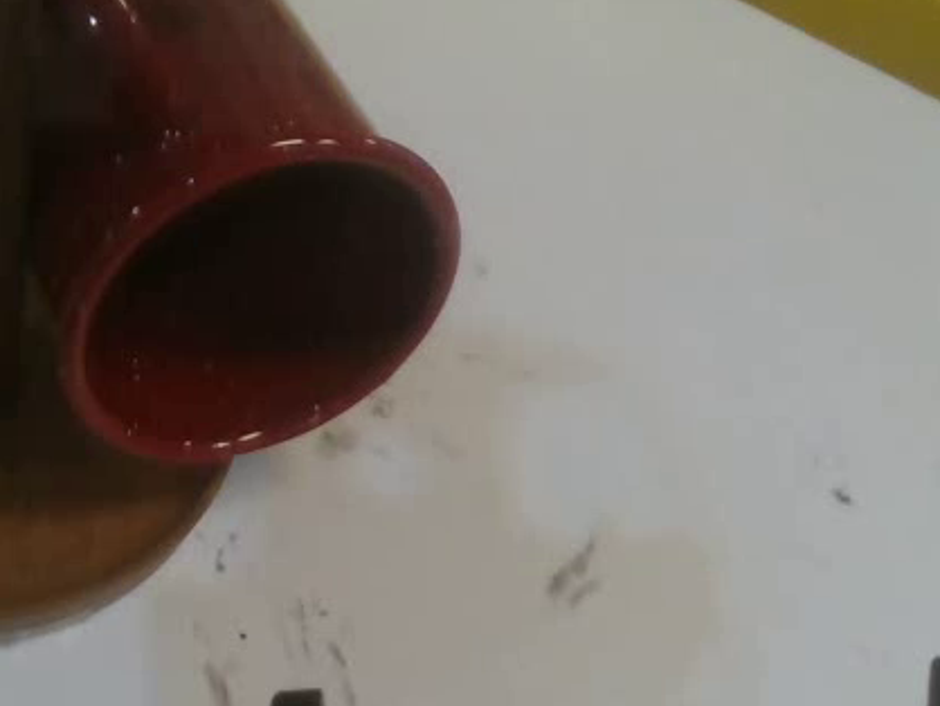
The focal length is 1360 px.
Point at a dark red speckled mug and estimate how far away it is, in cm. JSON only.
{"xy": [246, 255], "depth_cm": 38.0}
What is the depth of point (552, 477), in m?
0.42
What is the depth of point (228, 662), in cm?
36.1
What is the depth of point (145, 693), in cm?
35.0
